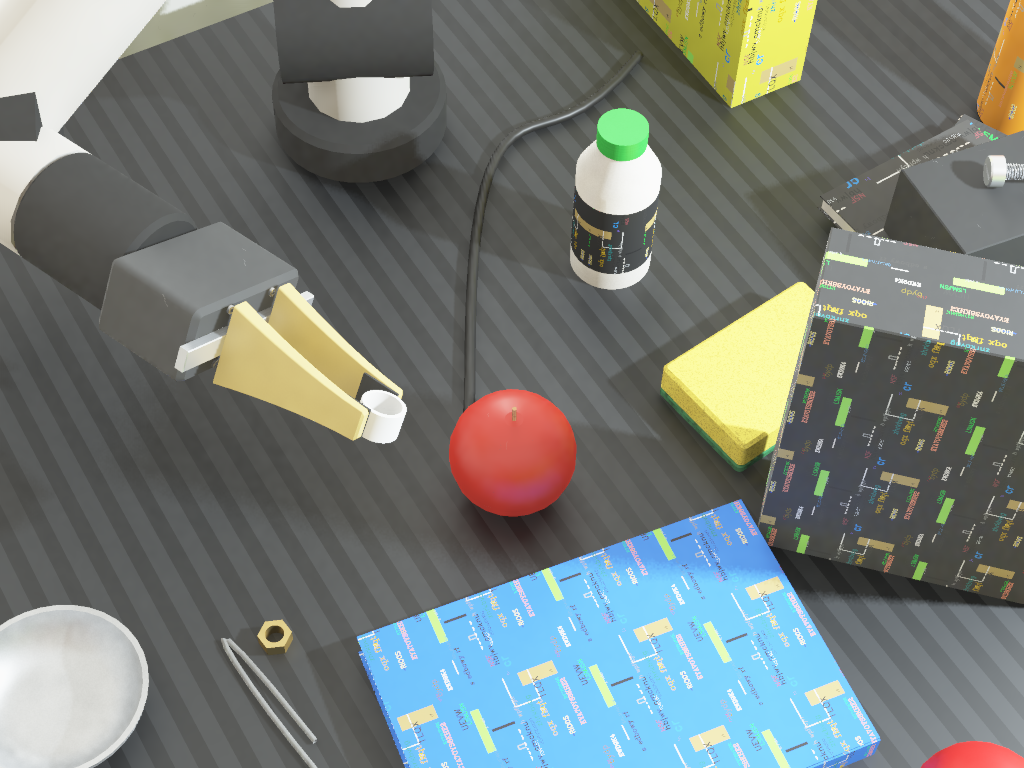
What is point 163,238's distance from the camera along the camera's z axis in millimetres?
894

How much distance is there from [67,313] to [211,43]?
0.818 feet

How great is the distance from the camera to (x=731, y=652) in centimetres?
90.5

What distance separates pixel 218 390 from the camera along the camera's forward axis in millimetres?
1021

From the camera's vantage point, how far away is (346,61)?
1.05 metres

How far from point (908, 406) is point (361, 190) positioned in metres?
0.43

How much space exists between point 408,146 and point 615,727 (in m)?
0.42

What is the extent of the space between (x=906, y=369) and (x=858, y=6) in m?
0.50

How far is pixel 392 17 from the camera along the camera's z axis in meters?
1.03

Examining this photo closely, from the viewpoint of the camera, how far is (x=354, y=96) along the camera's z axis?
3.565ft

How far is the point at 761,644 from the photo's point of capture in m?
0.91

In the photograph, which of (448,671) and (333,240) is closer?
(448,671)

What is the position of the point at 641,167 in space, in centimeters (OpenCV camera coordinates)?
(7.6, -12.7, 100.2)

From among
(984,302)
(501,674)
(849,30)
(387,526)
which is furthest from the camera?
(849,30)

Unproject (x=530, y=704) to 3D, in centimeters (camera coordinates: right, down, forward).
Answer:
(1.0, 16.6, 88.5)

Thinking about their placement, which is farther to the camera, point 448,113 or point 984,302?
point 448,113

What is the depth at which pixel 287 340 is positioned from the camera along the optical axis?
89.4 cm
